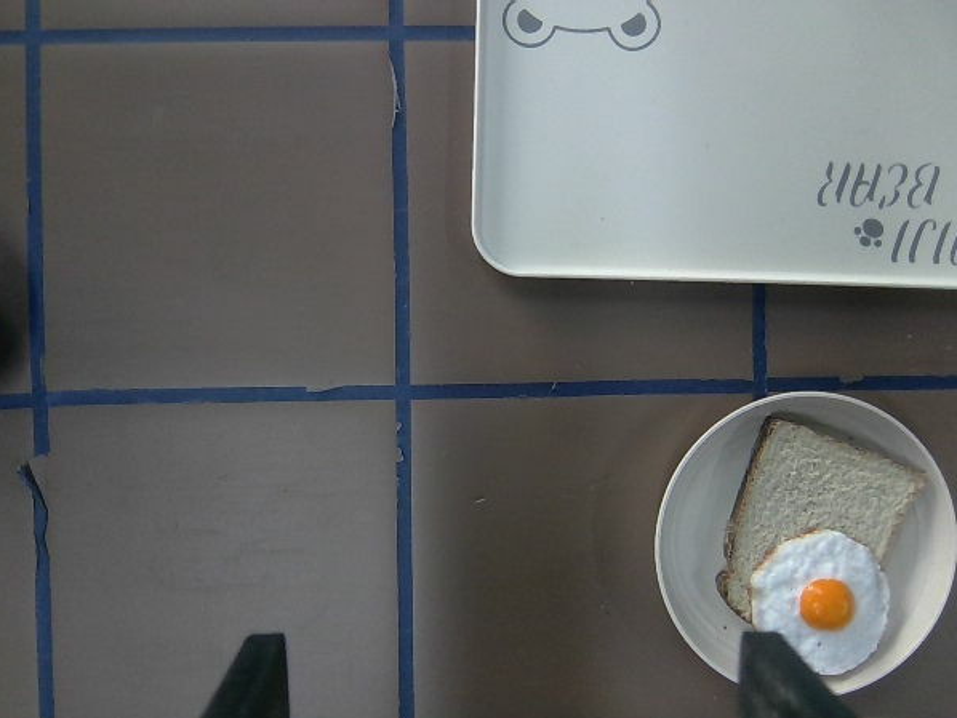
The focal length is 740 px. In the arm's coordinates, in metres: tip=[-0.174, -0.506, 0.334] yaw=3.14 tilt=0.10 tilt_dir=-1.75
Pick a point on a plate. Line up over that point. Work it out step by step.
Plate: pixel (698, 499)
Spot straight below the gripper: (460, 466)
Gap right in the picture ~ 0.159 m
Gap up in the picture ~ -0.024 m
Picture right, in the arm's axes = (cos(yaw), sin(yaw)) = (cos(3.14), sin(3.14)) = (-1.000, 0.002)
Picture up, in the arm's axes = (-sin(yaw), cos(yaw)) = (-0.002, -1.000)
Move = gap right * picture right + gap up * picture up = 0.159 * (-1.000, 0.002) + (-0.024) * (-0.002, -1.000) = (-0.159, 0.024) m
Goal = tip + move = (-0.174, -0.506) + (-0.159, 0.024) = (-0.333, -0.482) m
Distance to move = sqrt((-0.159)**2 + 0.024**2) = 0.161 m
Lined up to begin with (within 0.02 m)? 0.161 >= 0.02, so no
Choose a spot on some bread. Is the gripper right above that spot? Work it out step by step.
Bread: pixel (808, 480)
Spot straight below the gripper: (460, 466)
Gap right in the picture ~ 0.225 m
Gap up in the picture ~ -0.010 m
Picture right, in the arm's axes = (cos(yaw), sin(yaw)) = (cos(3.14), sin(3.14)) = (-1.000, 0.002)
Picture up, in the arm's axes = (-sin(yaw), cos(yaw)) = (-0.002, -1.000)
Move = gap right * picture right + gap up * picture up = 0.225 * (-1.000, 0.002) + (-0.010) * (-0.002, -1.000) = (-0.225, 0.010) m
Goal = tip + move = (-0.174, -0.506) + (-0.225, 0.010) = (-0.399, -0.496) m
Distance to move = sqrt((-0.225)**2 + 0.010**2) = 0.225 m
Lined up (within 0.02 m)? 0.225 >= 0.02, so no
